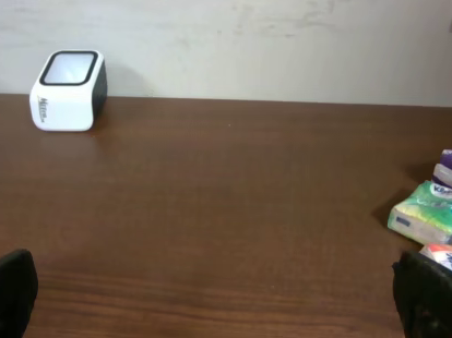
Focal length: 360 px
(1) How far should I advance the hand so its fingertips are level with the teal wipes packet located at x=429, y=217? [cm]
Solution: 18.8 centimetres
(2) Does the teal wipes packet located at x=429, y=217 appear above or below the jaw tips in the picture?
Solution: above
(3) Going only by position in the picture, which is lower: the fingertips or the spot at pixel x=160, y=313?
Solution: the spot at pixel x=160, y=313
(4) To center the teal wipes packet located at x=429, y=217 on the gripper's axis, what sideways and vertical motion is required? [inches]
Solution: right by 7.7 inches, then down by 4.8 inches
